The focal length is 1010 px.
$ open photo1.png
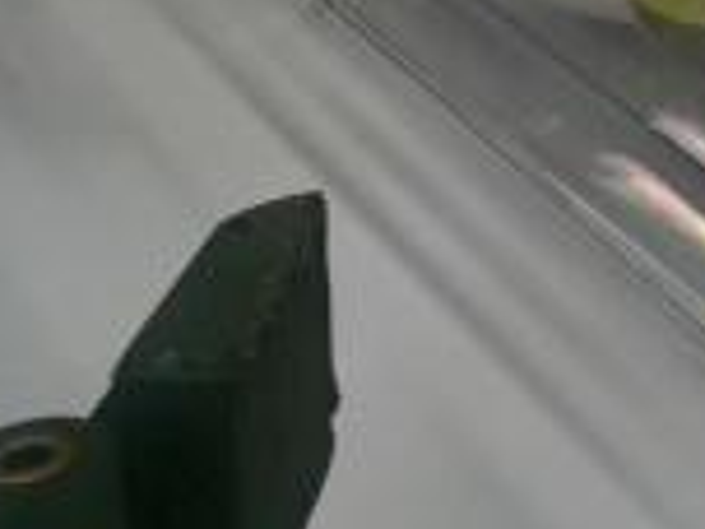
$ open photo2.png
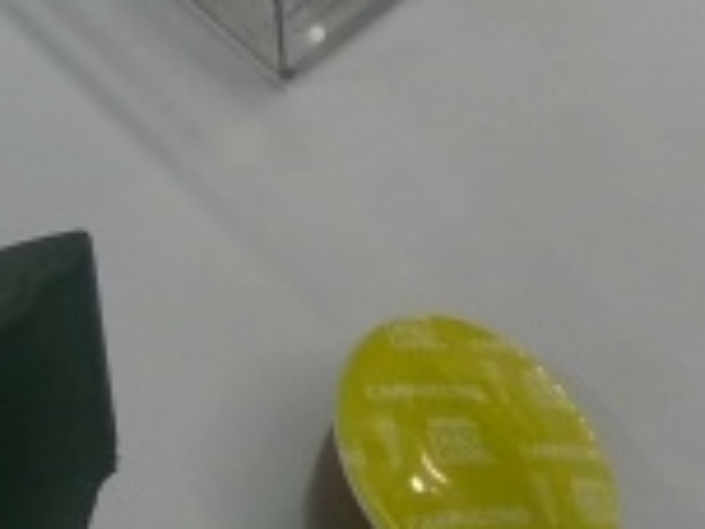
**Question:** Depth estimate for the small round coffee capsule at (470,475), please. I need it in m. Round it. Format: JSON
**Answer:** {"value_m": 0.16}

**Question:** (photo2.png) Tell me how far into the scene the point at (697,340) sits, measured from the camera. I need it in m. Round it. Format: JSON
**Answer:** {"value_m": 0.20}

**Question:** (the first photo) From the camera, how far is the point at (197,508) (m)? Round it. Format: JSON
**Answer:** {"value_m": 0.07}

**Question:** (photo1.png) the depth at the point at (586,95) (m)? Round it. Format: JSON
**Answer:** {"value_m": 0.22}

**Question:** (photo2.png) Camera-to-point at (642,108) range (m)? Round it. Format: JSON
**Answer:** {"value_m": 0.23}

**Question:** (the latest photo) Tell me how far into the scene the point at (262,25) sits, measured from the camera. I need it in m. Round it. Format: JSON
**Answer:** {"value_m": 0.24}

